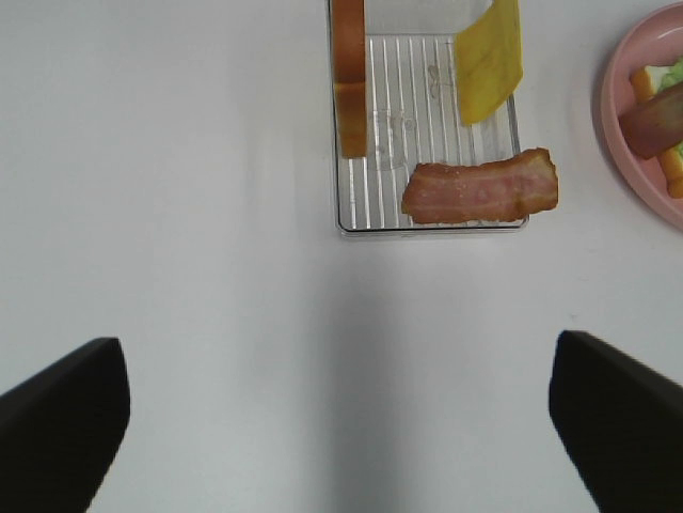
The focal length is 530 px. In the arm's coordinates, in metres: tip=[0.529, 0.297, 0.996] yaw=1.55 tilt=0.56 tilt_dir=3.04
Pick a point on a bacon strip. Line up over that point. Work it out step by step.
Bacon strip: at (515, 187)
Going straight down, the gripper lands at: (310, 347)
Offset right in the picture ≈ 0.139 m
Offset up in the picture ≈ 0.112 m
Picture right, in the arm's axes = (cos(yaw), sin(yaw)) = (cos(1.55), sin(1.55)) = (0.021, 1.000)
Picture up, in the arm's axes = (-sin(yaw), cos(yaw)) = (-1.000, 0.021)
Move = offset right × picture right + offset up × picture up = 0.139 × (0.021, 1.000) + 0.112 × (-1.000, 0.021) = (-0.109, 0.141) m
New position = tip + move = (0.529, 0.297) + (-0.109, 0.141) = (0.420, 0.438) m
Distance to move = √((-0.109)² + 0.141²) = 0.178 m
Lined up before the move (within 0.02 m)? 0.178 ≥ 0.02, so no
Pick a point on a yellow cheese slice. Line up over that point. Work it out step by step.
Yellow cheese slice: at (489, 45)
Going straight down, the gripper lands at: (310, 347)
Offset right in the picture ≈ 0.128 m
Offset up in the picture ≈ 0.227 m
Picture right, in the arm's axes = (cos(yaw), sin(yaw)) = (cos(1.55), sin(1.55)) = (0.021, 1.000)
Picture up, in the arm's axes = (-sin(yaw), cos(yaw)) = (-1.000, 0.021)
Move = offset right × picture right + offset up × picture up = 0.128 × (0.021, 1.000) + 0.227 × (-1.000, 0.021) = (-0.224, 0.133) m
New position = tip + move = (0.529, 0.297) + (-0.224, 0.133) = (0.305, 0.430) m
Distance to move = √((-0.224)² + 0.133²) = 0.261 m
Lined up before the move (within 0.02 m)? 0.261 ≥ 0.02, so no
